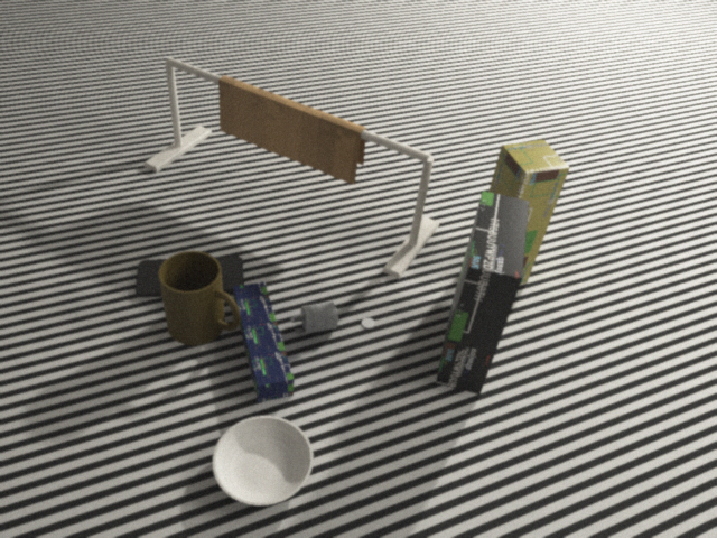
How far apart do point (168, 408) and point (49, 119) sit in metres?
0.75

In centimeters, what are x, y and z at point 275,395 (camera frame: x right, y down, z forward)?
(-11.0, 16.6, 87.5)

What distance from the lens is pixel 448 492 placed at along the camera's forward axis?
0.81 m

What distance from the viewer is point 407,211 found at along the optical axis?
3.939 ft

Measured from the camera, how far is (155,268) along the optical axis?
1.03 metres

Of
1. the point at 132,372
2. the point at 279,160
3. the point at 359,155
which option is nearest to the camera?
the point at 132,372

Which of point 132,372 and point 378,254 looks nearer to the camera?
point 132,372

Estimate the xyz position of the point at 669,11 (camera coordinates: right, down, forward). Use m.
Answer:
(0.952, -0.787, 2.028)

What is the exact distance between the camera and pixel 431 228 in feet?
3.78

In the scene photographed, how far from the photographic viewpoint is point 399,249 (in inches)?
43.51

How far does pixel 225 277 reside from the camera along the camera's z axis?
1027 millimetres

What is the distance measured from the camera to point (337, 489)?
0.80 metres

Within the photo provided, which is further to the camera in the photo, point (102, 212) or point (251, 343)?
point (102, 212)

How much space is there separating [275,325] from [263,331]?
0.02 meters

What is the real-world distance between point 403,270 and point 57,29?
3.634 feet

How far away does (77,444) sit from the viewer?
2.658ft

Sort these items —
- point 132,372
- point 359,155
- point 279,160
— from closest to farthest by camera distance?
point 132,372 < point 359,155 < point 279,160

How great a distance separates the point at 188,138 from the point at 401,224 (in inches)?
17.96

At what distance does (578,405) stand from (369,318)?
32.1cm

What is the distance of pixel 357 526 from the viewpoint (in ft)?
2.52

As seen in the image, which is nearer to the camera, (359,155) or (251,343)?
(251,343)

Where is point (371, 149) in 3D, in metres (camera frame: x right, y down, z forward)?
(0.026, -0.240, 1.335)

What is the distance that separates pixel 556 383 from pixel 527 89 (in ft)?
2.88
